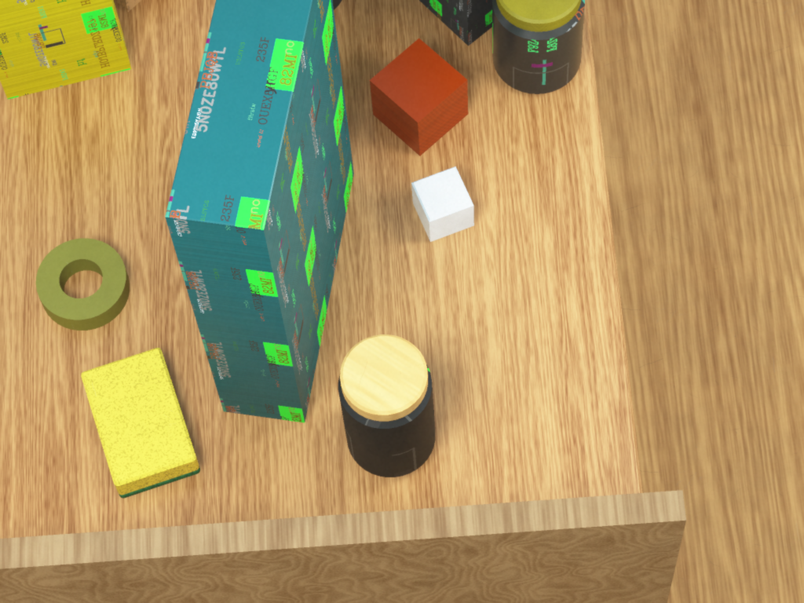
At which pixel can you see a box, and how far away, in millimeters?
[264, 199], 1309 millimeters

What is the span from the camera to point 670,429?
7.955 ft

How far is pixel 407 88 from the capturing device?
163.4 centimetres

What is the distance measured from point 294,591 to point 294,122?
1.044 feet

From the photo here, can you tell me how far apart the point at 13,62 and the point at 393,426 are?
433 mm

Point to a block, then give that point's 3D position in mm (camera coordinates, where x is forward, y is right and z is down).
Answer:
(443, 204), at (1610, 30, -71)

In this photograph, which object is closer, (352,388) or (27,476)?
(352,388)

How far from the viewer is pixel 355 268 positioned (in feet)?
5.348

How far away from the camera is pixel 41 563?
1382 millimetres

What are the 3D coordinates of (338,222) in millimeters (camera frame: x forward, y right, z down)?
(1616, -46, -58)

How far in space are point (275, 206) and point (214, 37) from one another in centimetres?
11.5

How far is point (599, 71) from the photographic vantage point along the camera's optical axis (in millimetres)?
2619

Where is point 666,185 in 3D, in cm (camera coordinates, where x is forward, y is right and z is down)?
(255.2, 30.6, -13.4)

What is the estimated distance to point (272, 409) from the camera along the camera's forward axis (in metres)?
1.565

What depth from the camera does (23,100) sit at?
1.702 meters

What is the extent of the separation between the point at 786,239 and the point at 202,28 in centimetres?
100.1

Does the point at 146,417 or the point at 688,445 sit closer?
the point at 146,417

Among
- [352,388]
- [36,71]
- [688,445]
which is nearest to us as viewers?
[352,388]

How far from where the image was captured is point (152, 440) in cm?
154.9
